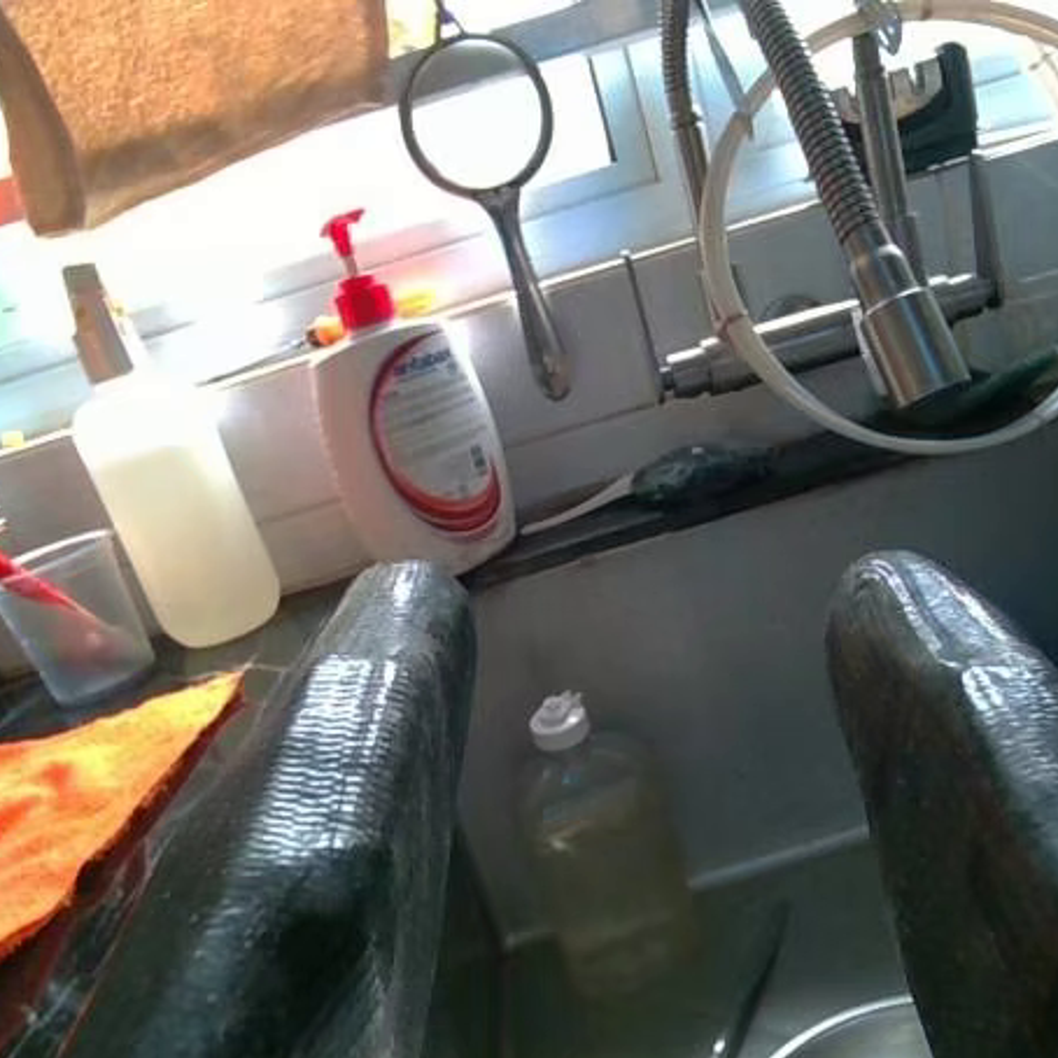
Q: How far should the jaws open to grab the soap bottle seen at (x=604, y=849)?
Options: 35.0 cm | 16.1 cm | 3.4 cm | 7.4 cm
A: 7.4 cm
